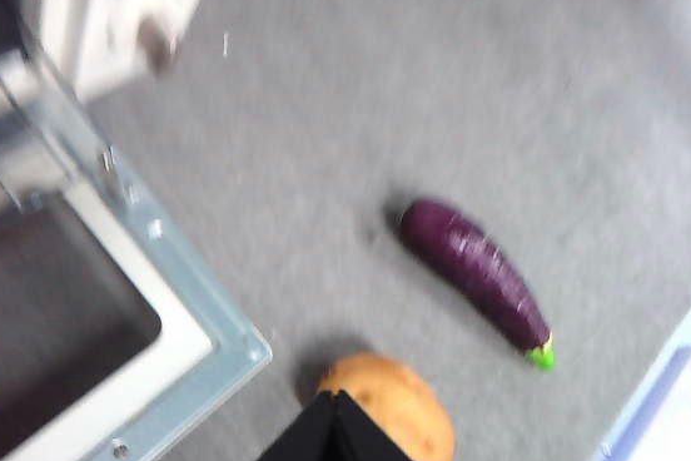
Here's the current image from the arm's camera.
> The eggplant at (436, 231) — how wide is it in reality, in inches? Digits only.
1.5
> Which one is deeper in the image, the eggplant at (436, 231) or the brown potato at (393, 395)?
eggplant
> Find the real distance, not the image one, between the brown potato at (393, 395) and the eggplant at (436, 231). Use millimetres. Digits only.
129
